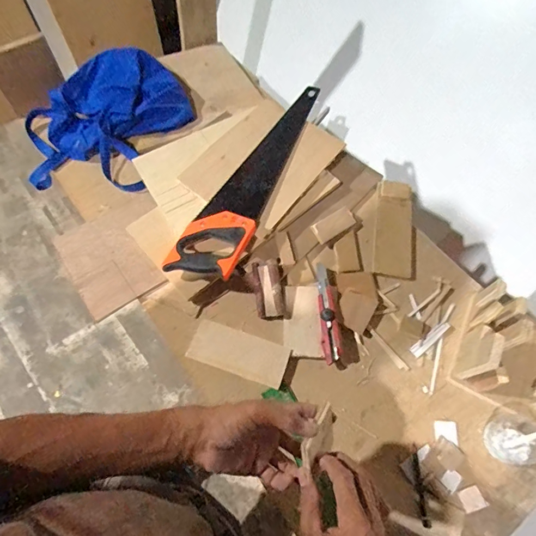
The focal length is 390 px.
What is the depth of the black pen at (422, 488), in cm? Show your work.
Edge pixels: (415, 448), (426, 528)
Actual size across the view ≈ 12.1 cm
Apparent size = √((426 - 415)² + (528 - 448)²) = 81 px
Depth = focal length · actual size / apparent size = 390 · 12.1 / 81 = 58.3 cm
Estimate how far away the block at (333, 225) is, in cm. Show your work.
Edge pixels: (315, 236), (353, 213)
Actual size across the view ≈ 8.7 cm
Apparent size = √((353 - 315)² + (236 - 213)²) = 44 px
Depth = focal length · actual size / apparent size = 390 · 8.7 / 44 = 77.1 cm
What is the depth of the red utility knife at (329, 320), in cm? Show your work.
Edge pixels: (323, 265), (330, 365)
Actual size across the view ≈ 17.2 cm
Apparent size = √((330 - 323)² + (365 - 265)²) = 100 px
Depth = focal length · actual size / apparent size = 390 · 17.2 / 100 = 67.1 cm
